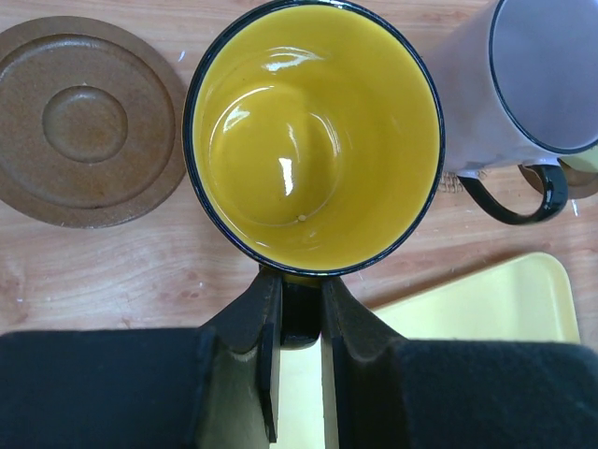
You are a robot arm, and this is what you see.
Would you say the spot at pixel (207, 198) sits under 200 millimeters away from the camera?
Yep.
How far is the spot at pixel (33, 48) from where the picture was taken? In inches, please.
Its depth is about 7.1 inches.
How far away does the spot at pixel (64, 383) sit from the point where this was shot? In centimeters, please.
I'd say 3.1 centimeters.
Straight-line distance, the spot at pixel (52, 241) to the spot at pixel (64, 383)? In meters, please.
Roughly 0.199 meters in a straight line.
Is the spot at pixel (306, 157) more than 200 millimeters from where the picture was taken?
Nope.
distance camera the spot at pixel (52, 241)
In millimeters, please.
I'd say 193 millimeters.
